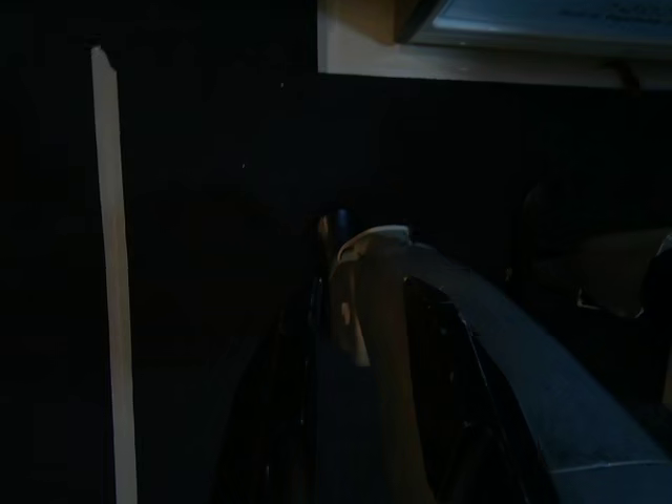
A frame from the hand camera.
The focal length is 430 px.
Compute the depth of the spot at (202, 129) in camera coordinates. 615 millimetres
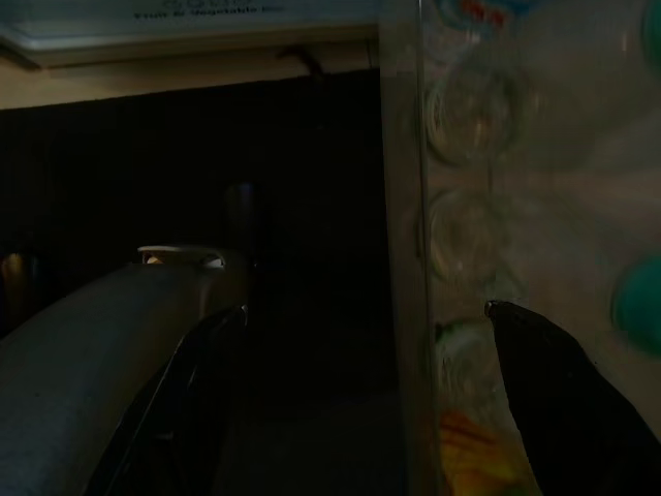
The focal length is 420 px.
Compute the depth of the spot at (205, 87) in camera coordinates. 599 millimetres
